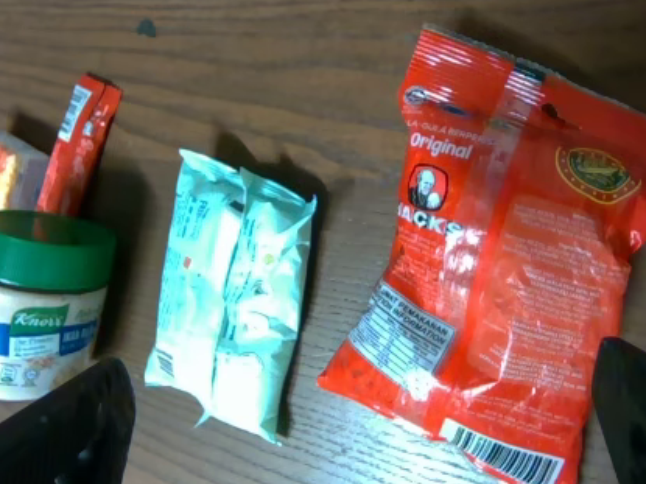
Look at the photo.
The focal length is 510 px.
Q1. Suppose the robot is aiming for the jar but is positioned above the pale green packet at (232, 374) by mistake. To fix this, should it move right or left?
A1. left

Q2. Suppose a fan blew on the jar from the side that faces the centre of the picture. Which way would it get pushed, right or left?
A2. left

Q3. If objects were handed over in order from the top of the image to the bottom, which of the jar or the pale green packet at (232, 374) would be handed over last?
A3. the pale green packet

Q4. Scanning this photo from bottom to top, which do you reach first, the jar or the pale green packet at (232, 374)?
A4. the pale green packet

